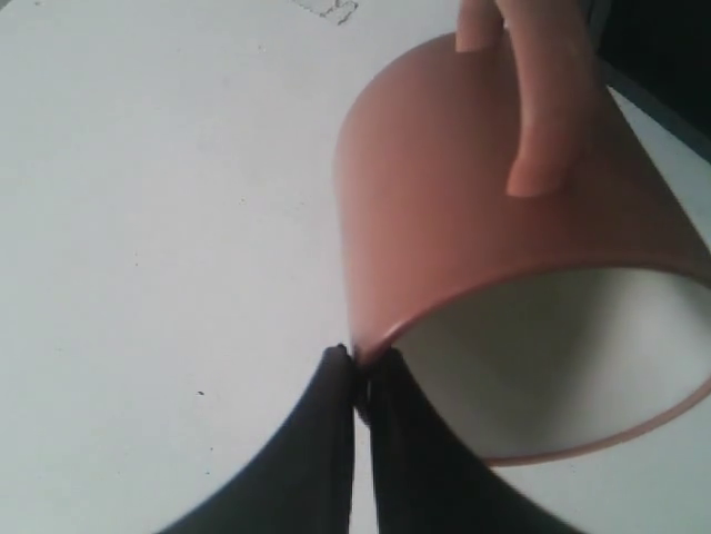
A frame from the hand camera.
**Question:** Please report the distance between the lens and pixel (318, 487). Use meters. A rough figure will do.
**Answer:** roughly 0.07 meters

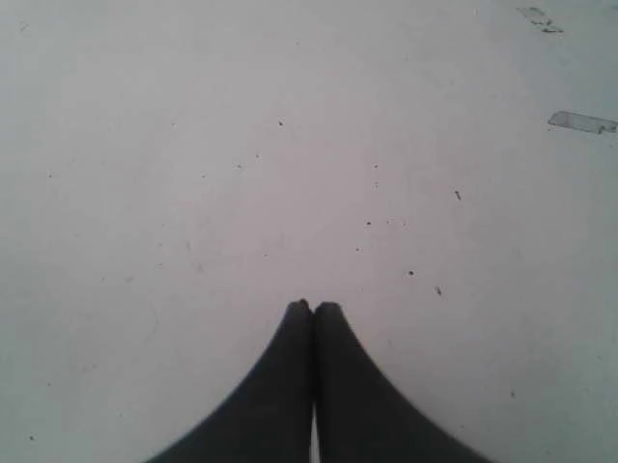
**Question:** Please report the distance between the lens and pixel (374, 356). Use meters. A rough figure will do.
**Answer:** roughly 0.22 meters

